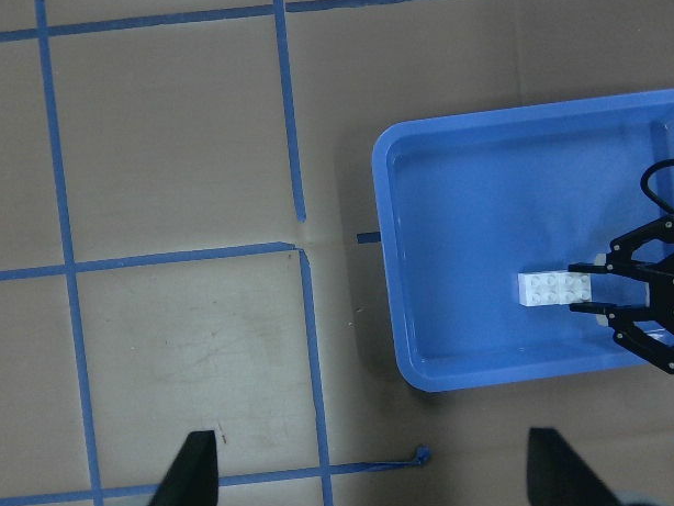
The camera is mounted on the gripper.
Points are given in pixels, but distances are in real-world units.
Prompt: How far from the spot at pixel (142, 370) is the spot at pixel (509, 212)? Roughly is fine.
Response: 415 millimetres

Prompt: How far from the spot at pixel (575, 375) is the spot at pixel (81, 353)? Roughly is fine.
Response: 517 millimetres

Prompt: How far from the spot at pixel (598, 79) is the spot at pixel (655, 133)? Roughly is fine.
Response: 82 millimetres

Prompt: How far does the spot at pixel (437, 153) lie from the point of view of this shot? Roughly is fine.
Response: 524 millimetres

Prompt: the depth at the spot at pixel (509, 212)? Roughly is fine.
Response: 528 millimetres

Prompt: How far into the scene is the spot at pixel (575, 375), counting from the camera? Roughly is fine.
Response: 537 millimetres

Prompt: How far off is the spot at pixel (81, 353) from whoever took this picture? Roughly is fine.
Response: 527 millimetres

